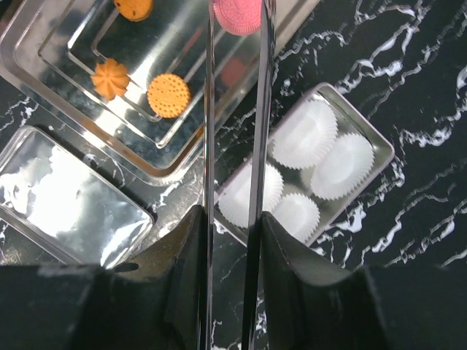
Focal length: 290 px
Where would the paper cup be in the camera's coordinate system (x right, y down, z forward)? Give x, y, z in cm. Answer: (7.8, -5.1, 32.1)
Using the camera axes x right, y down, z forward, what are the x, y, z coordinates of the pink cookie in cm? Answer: (0.1, -11.5, 19.9)
